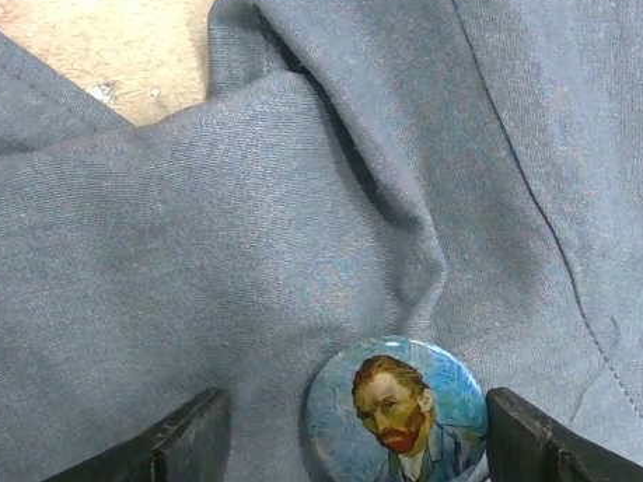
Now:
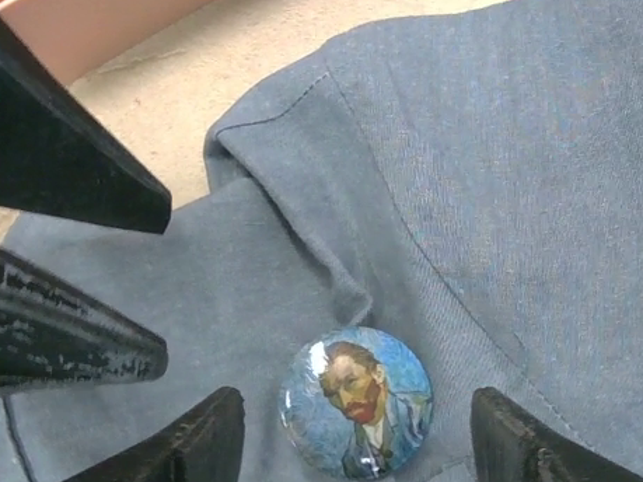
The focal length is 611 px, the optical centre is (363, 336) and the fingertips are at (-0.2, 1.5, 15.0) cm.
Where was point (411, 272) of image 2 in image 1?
[521, 239]
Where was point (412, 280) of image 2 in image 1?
[522, 250]
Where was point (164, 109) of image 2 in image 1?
out of view
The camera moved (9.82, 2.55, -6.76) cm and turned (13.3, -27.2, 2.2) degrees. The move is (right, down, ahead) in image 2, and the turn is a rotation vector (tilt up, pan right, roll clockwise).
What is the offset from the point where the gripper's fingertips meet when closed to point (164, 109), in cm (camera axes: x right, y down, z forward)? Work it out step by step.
Match in image 1: out of view, so can't triangulate
Depth ≈ 22.4 cm
Right of the camera = (x - centre x) × depth / focal length = (164 - 363) × 22.4 / 611 = -7.3 cm
Down from the camera = (y - centre y) × depth / focal length = (109 - 336) × 22.4 / 611 = -8.3 cm
From the fingertips = (right, down, depth) - fingertips = (-7.3, -8.3, 22.4) - (-0.2, 1.5, 15.0) = (-7.1, -9.8, 7.4) cm
Is that point where the fingertips would close? no
